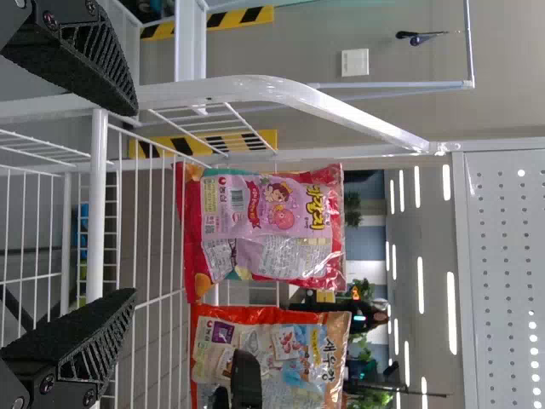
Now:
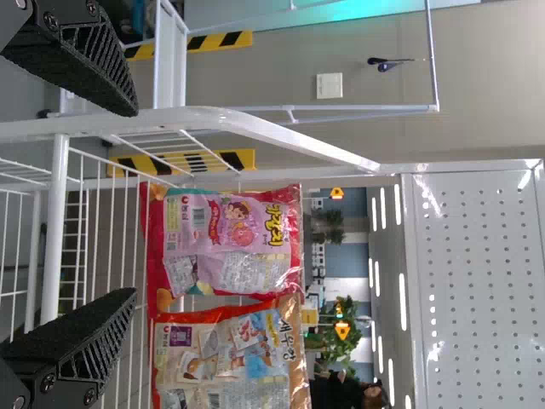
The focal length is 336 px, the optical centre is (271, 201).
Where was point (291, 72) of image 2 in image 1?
[315, 48]
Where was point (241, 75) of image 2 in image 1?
[262, 53]
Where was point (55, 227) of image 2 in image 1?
[96, 210]
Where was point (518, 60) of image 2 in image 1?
out of view
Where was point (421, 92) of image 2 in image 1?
[454, 67]
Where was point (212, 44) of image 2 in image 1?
[232, 21]
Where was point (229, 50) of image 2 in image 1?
[249, 27]
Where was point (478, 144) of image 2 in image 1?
[514, 122]
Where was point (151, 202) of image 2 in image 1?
[187, 183]
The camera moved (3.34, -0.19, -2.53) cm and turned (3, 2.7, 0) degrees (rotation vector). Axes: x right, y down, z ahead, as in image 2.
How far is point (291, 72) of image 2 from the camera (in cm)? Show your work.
Match in image 1: (315, 48)
Lens distortion: small
Corrected for the turn = (315, 48) rotated by (-3, -2.7, 0) degrees = (298, 69)
Shift in x = 298 - 291 = 7 px, too small to triangulate
Depth ~ 160.0 cm
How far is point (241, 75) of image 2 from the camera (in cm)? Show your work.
Match in image 1: (262, 53)
Lens distortion: small
Corrected for the turn = (262, 53) rotated by (-3, -2.7, 0) degrees = (246, 73)
Shift in x = 246 - 241 = 5 px, too small to triangulate
Depth ~ 165.1 cm
